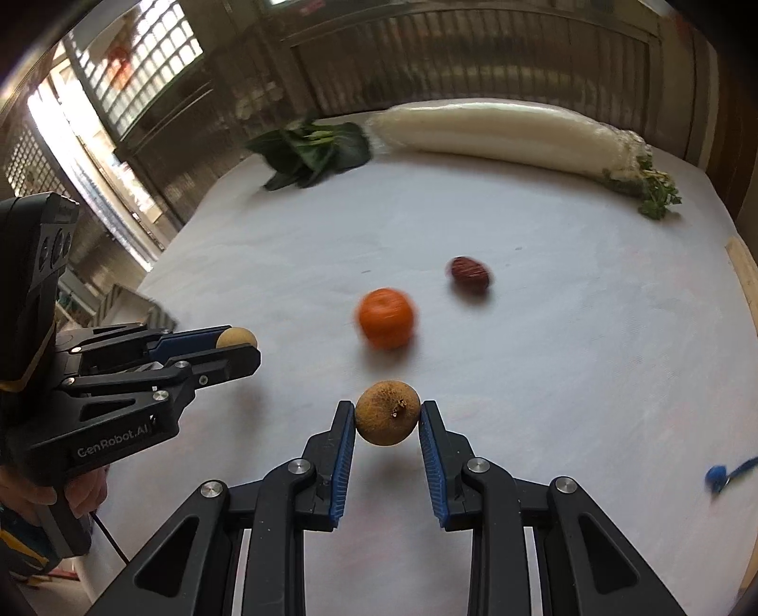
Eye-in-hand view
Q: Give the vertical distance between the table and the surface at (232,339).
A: 3.9 cm.
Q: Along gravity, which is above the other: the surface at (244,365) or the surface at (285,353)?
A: The surface at (244,365).
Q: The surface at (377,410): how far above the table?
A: 3.9 cm.
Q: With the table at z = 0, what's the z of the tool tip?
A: 1.9 cm.
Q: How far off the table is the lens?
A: 14.4 cm.
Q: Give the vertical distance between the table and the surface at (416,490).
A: 0.0 cm.
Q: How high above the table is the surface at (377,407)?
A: 4.0 cm.
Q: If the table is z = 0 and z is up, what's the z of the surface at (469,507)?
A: 6.2 cm.
